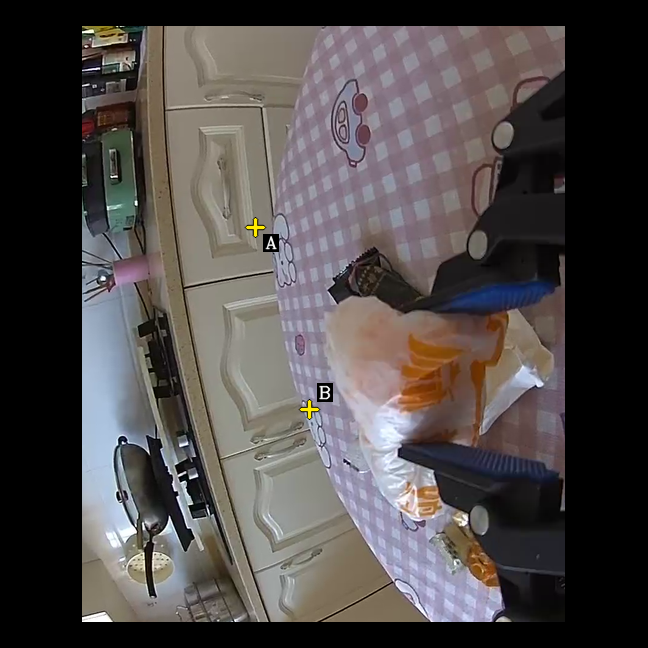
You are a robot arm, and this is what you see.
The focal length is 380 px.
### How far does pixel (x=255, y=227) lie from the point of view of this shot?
approximately 81.9 cm

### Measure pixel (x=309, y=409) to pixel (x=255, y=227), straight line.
approximately 52.6 cm

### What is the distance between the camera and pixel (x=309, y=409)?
approximately 42.1 cm

